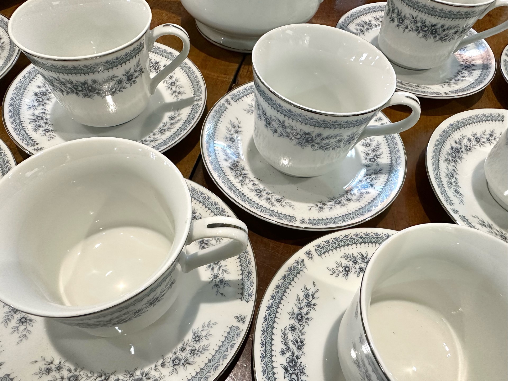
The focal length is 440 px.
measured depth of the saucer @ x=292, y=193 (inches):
11.3
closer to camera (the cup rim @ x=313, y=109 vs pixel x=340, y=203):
cup rim @ x=313, y=109
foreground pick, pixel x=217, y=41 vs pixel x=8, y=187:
pixel x=8, y=187
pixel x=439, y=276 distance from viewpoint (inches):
9.5
